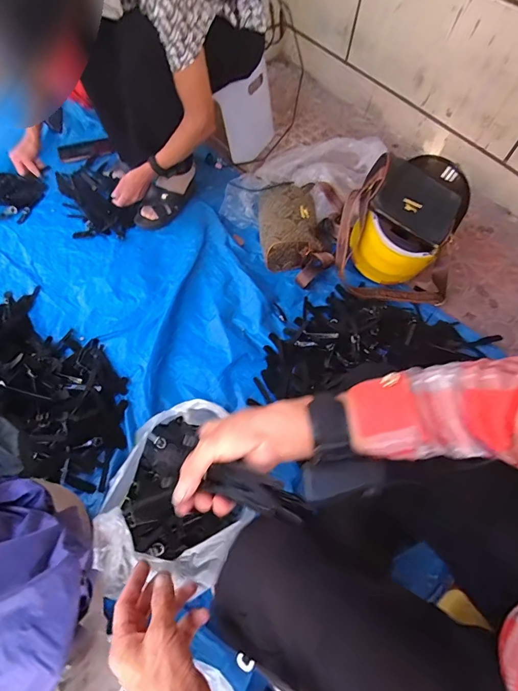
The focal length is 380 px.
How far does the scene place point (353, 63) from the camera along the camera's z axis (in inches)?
52.06

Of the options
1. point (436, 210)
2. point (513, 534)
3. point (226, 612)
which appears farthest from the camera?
point (436, 210)

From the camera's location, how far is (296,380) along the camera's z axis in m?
0.846

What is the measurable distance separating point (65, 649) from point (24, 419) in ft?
1.676

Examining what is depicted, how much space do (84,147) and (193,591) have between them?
4.584 feet

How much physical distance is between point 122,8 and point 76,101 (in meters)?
0.593

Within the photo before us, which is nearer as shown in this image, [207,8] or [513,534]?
[513,534]

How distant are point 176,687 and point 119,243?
3.225 feet

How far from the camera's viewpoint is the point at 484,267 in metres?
1.106

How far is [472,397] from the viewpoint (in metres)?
0.302

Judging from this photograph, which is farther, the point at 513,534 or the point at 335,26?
the point at 335,26

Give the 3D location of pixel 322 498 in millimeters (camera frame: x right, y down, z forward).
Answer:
(53, 128, 313)

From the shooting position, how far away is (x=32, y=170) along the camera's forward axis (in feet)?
3.347

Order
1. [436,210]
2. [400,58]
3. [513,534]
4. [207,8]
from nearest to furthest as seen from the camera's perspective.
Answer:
[513,534] < [207,8] < [436,210] < [400,58]

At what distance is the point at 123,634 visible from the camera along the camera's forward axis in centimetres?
31.9

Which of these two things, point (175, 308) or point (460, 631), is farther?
point (175, 308)

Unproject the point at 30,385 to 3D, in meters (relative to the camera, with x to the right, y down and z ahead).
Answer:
(-0.465, 0.082, 0.765)

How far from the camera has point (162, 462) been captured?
658 mm

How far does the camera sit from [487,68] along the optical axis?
1069 millimetres

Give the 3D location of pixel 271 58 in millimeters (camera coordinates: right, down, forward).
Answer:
(48, -1145, 1496)

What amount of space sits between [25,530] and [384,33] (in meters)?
1.557

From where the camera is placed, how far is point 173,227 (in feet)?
3.513

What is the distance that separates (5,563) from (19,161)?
1029 mm
